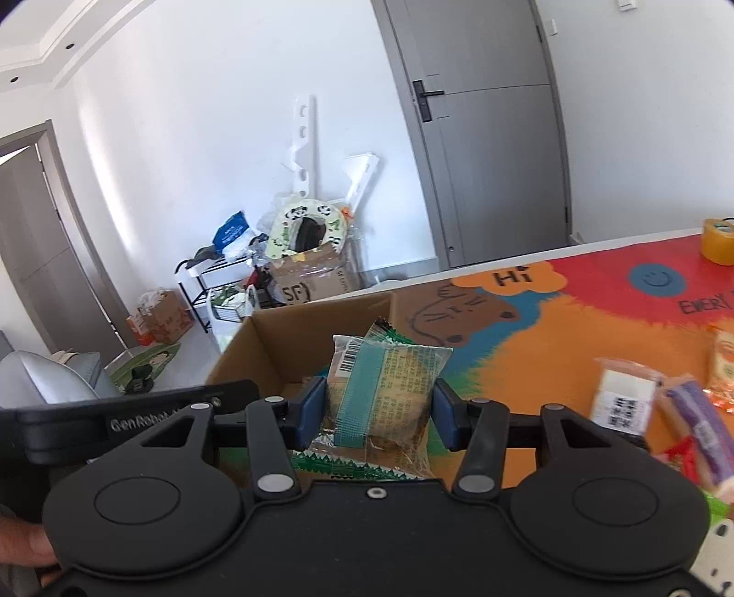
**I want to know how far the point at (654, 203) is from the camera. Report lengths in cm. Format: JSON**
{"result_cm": 91.9}

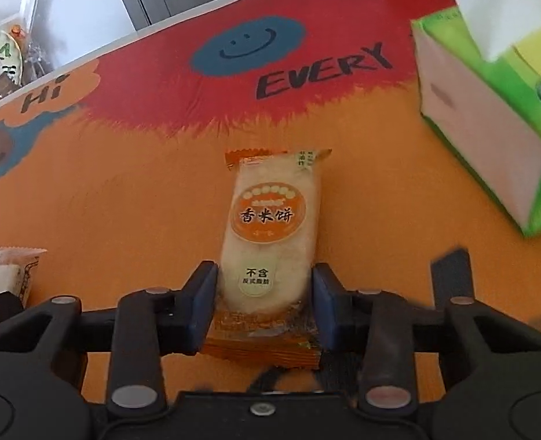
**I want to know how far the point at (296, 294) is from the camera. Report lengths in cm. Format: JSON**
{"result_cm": 13.1}

